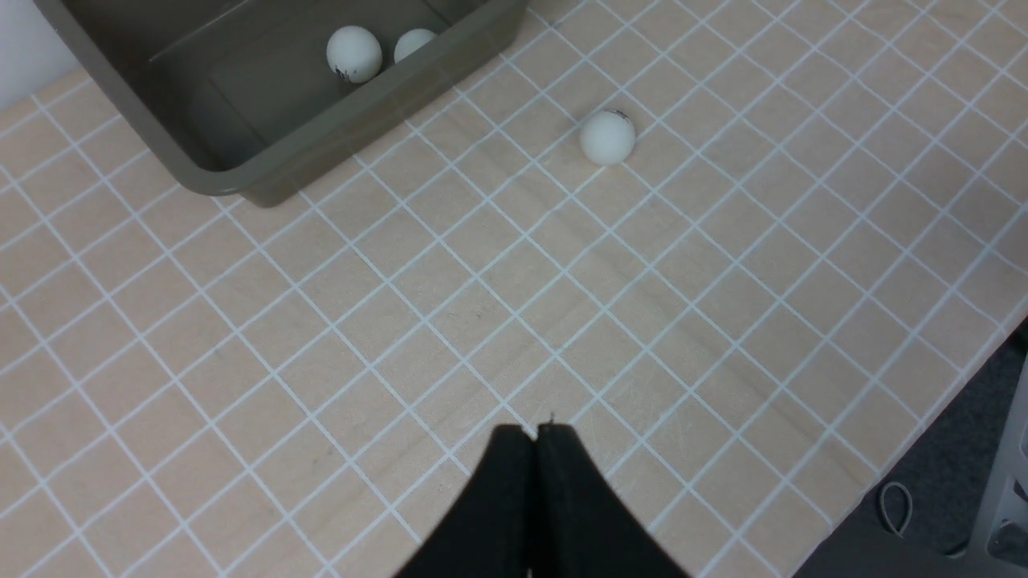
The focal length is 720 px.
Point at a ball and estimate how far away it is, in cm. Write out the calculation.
Pixel: (351, 50)
Endpoints: (335, 73), (373, 35)
Apparent span = √((373 − 335)² + (73 − 35)²) = 54 px
Physical span ≈ 3.8 cm
Distance from the camera = focal length × physical span ÷ apparent span = 720 × 3.8 ÷ 54 = 50.7 cm
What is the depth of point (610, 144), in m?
0.51
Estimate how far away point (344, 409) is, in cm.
46.7
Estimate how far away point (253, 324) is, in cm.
48.6
